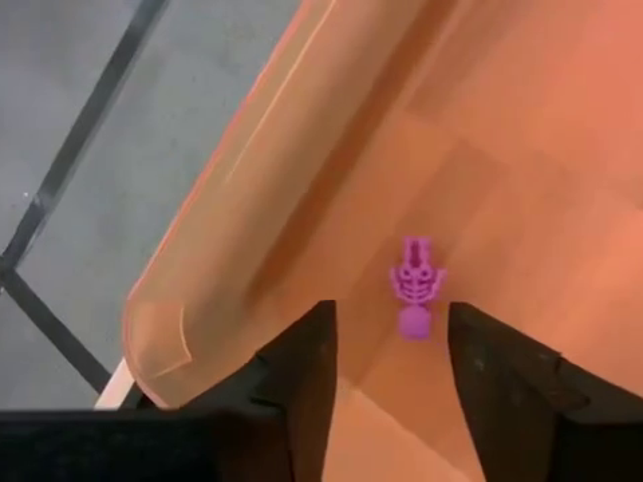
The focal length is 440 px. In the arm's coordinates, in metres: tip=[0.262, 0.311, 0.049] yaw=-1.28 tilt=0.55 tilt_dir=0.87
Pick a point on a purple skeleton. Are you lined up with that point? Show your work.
Purple skeleton: pixel (414, 279)
Where the gripper would land: (423, 313)
Gap right in the picture ≈ -0.003 m
Gap up in the picture ≈ 0.012 m
Picture right, in the arm's axes = (cos(yaw), sin(yaw)) = (cos(-1.28), sin(-1.28)) = (0.287, -0.958)
Picture up, in the arm's axes = (-sin(yaw), cos(yaw)) = (0.958, 0.287)
Move = gap right × picture right + gap up × picture up = -0.003 × (0.287, -0.958) + 0.012 × (0.958, 0.287) = (0.011, 0.006) m
Goal = tip + move = (0.262, 0.311) + (0.011, 0.006) = (0.273, 0.317) m
Distance to move = √(0.011² + 0.006²) = 0.013 m
Lined up (within 0.02 m)? 0.013 < 0.02, so yes
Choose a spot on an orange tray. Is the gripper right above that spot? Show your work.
Orange tray: pixel (533, 131)
Where the gripper would land: (423, 313)
Gap right in the picture ≈ 0.038 m
Gap up in the picture ≈ 0.063 m
Picture right, in the arm's axes = (cos(yaw), sin(yaw)) = (cos(-1.28), sin(-1.28)) = (0.287, -0.958)
Picture up, in the arm's axes = (-sin(yaw), cos(yaw)) = (0.958, 0.287)
Move = gap right × picture right + gap up × picture up = 0.038 × (0.287, -0.958) + 0.063 × (0.958, 0.287) = (0.071, -0.018) m
Goal = tip + move = (0.262, 0.311) + (0.071, -0.018) = (0.333, 0.293) m
Distance to move = √(0.071² + (-0.018)²) = 0.073 m
Lined up (within 0.02 m)? 0.073 ≥ 0.02, so no
